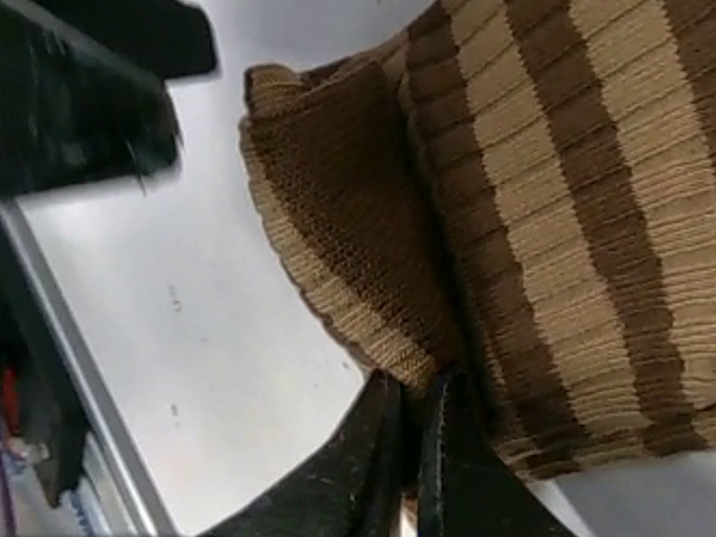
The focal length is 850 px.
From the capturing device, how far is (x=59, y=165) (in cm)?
11.7

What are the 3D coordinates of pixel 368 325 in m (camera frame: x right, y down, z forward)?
(0.002, 0.009, 0.136)

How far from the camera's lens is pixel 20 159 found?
11.6cm

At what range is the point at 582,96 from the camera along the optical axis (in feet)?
0.38

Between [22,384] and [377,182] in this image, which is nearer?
[377,182]

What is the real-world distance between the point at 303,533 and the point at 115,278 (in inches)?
9.72

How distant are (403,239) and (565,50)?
0.04 meters

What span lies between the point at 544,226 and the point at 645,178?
0.063 feet

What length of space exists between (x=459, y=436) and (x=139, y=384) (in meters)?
0.22

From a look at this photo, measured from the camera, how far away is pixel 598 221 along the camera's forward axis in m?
0.12

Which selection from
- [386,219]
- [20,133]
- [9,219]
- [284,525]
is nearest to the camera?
[284,525]

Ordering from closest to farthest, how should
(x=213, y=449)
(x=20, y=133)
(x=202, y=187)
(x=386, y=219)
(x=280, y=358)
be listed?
(x=20, y=133) → (x=386, y=219) → (x=280, y=358) → (x=202, y=187) → (x=213, y=449)

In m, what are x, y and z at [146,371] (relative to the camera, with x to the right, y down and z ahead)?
(-0.072, 0.036, 0.302)

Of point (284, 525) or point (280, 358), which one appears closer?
point (284, 525)

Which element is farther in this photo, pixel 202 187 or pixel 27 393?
pixel 27 393

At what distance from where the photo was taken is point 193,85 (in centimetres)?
23.5

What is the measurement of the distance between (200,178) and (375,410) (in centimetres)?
13.7

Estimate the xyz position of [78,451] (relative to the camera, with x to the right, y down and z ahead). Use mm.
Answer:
(-119, 79, 379)

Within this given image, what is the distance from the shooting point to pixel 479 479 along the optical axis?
0.303ft

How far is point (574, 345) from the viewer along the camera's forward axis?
0.12 meters

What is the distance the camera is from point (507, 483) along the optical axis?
91 mm

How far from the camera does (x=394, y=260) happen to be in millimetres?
138
